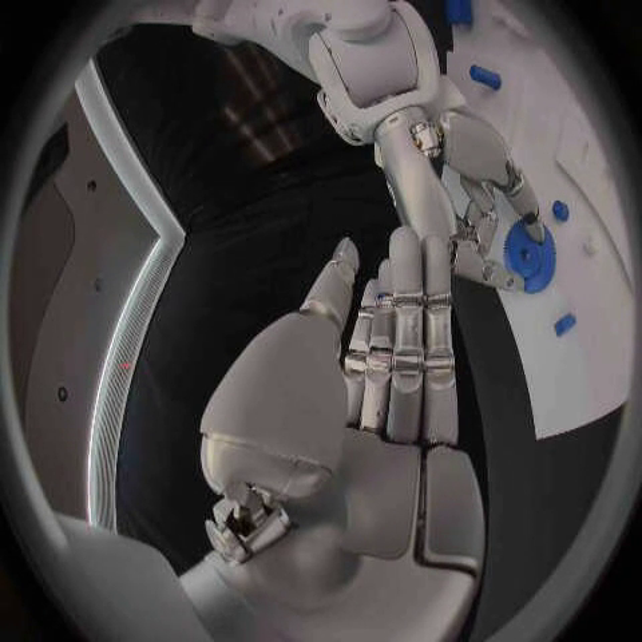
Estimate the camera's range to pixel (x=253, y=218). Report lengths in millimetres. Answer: Maybe 1157 millimetres.
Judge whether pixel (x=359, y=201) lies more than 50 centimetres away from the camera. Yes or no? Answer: yes
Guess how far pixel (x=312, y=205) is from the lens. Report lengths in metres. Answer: Estimated at 1.041 metres.
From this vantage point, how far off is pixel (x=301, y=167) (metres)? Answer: Estimated at 1.179 metres.
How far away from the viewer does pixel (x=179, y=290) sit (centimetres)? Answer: Looks like 102.8 centimetres.
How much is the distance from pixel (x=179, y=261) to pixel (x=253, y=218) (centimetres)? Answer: Around 72.2 centimetres, point to point.
